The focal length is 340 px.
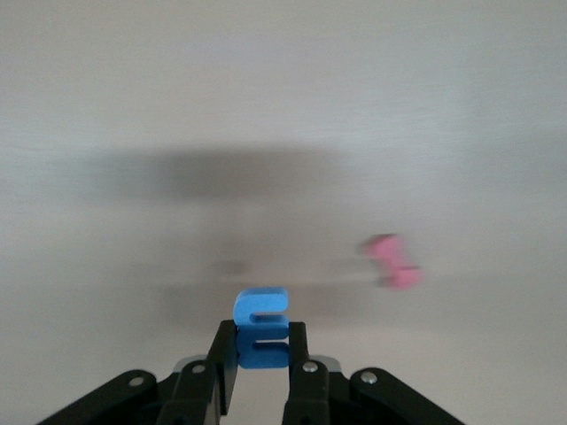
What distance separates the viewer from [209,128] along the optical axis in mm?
192

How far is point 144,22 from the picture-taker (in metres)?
0.185

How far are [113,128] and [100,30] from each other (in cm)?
5.3

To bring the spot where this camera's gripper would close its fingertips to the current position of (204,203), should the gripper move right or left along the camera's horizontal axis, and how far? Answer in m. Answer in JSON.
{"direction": "left", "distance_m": 0.037}

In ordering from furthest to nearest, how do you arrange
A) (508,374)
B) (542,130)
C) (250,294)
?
(508,374) > (542,130) > (250,294)

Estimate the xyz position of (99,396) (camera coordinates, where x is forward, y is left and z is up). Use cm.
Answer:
(10.1, 5.5, -5.4)

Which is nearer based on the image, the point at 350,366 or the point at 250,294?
the point at 250,294

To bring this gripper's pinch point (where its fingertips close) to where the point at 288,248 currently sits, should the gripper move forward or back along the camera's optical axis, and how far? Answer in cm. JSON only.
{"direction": "forward", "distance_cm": 3.7}

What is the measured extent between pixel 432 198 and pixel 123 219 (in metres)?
0.180

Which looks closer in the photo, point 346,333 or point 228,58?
point 228,58

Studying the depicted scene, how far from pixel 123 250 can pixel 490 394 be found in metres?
0.242

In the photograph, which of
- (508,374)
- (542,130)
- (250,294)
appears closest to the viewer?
(250,294)

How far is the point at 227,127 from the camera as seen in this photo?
0.191m

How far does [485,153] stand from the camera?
186 mm

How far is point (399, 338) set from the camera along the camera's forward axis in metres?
0.207

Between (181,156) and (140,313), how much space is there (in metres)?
0.102

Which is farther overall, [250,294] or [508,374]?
[508,374]

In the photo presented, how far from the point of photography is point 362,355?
0.210m

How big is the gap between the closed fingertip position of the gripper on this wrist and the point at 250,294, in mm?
30

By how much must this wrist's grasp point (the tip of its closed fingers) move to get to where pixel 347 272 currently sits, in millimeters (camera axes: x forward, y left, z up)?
(38, -47, 25)

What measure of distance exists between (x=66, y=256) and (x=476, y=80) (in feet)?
0.843

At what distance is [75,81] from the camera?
0.192 metres

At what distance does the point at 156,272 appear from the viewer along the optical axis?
20.8 cm

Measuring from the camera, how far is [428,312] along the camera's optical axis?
203 millimetres

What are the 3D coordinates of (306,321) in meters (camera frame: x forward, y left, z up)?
(0.208, -0.012, -0.066)

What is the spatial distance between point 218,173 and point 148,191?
4.3 centimetres

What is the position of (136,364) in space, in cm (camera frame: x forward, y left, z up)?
(21.9, 9.6, -9.7)
